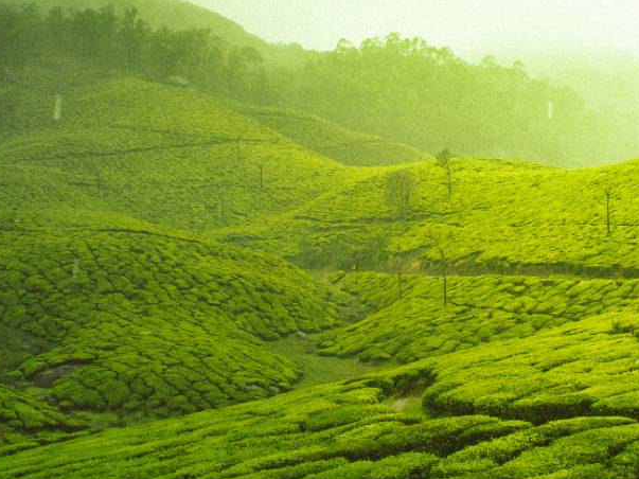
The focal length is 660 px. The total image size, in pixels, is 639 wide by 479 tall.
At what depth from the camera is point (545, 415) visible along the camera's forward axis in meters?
30.2

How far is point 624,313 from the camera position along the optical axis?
179ft

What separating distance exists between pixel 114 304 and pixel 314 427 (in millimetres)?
46053

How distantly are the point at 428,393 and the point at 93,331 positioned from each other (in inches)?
1655

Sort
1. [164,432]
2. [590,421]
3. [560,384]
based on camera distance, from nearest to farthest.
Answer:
[590,421] → [560,384] → [164,432]

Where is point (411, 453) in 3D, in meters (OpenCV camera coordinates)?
(3.67, 8.69, 27.59)

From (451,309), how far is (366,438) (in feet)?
149

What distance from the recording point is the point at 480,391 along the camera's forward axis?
34.2 meters

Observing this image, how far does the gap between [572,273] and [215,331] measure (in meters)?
40.1

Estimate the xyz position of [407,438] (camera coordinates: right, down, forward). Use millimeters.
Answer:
(3706, 8556, 29181)

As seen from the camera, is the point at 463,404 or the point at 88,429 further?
the point at 88,429

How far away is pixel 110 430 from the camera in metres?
46.7

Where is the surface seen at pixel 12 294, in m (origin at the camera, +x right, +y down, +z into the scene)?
(-35.77, 6.39, 73.87)

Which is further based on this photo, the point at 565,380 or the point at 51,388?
the point at 51,388

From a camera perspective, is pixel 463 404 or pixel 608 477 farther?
pixel 463 404

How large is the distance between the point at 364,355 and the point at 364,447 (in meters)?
37.8

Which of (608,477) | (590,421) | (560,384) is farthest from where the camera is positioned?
(560,384)

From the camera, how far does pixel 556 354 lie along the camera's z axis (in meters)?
39.8

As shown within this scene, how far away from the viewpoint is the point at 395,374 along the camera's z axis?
4445 cm

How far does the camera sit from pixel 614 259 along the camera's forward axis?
250 ft

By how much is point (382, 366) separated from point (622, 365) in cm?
3042

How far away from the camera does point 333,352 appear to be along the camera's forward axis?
7131cm

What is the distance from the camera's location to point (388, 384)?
143 ft
